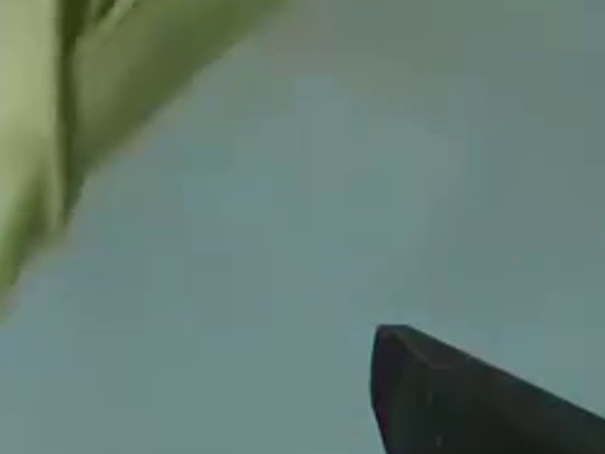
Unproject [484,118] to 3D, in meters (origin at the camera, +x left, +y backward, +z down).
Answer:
(-0.047, -0.231, -0.029)

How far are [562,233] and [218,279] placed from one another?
9.8 centimetres

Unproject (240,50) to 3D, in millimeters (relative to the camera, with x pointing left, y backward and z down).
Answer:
(17, -210, -47)

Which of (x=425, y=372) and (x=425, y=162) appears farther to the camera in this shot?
(x=425, y=162)

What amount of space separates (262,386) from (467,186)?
0.260 ft

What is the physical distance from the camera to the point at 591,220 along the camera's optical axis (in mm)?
245

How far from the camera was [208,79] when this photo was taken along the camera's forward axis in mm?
209

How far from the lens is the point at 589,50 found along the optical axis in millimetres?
236

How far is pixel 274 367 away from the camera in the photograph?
22.7 centimetres

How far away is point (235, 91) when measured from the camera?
0.211 metres

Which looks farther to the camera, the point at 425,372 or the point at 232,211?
the point at 232,211

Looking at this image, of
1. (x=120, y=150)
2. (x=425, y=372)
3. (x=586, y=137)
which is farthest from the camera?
(x=586, y=137)

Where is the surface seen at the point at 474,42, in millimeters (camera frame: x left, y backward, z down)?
(-44, -227, -49)

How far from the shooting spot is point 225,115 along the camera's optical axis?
21.2 centimetres

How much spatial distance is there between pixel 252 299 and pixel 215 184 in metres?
0.034

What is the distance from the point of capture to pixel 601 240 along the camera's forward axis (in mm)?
247

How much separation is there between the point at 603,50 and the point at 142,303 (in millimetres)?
143

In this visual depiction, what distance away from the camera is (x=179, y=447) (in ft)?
0.732

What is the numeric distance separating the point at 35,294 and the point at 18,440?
0.140ft

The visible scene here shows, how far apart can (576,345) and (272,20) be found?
0.129m

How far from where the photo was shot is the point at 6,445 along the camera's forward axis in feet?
0.687

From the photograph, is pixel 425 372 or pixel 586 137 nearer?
pixel 425 372

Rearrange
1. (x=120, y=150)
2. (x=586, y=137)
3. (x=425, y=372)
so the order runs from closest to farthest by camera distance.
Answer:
1. (x=425, y=372)
2. (x=120, y=150)
3. (x=586, y=137)
